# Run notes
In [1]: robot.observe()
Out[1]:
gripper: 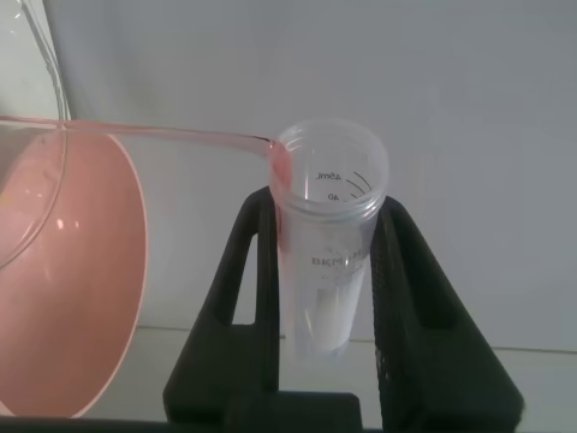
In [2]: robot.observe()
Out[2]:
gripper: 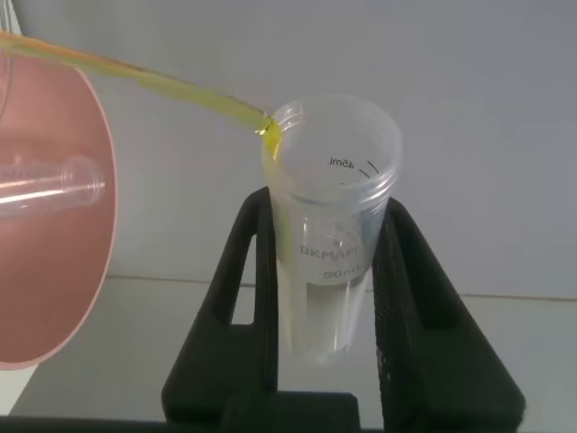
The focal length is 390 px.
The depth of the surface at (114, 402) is 360mm.
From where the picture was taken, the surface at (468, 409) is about 63mm away.
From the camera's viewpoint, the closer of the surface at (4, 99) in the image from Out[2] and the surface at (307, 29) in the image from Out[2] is the surface at (4, 99) in the image from Out[2].
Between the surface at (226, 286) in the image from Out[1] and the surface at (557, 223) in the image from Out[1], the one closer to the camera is the surface at (226, 286) in the image from Out[1].
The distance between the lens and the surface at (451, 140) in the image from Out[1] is 292mm.
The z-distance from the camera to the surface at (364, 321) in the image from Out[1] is 382mm.
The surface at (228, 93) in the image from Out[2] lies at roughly 289mm from the camera.
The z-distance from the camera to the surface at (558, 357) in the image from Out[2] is 396mm.
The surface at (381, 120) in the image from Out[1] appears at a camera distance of 288mm.
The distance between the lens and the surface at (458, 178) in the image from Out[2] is 329mm.
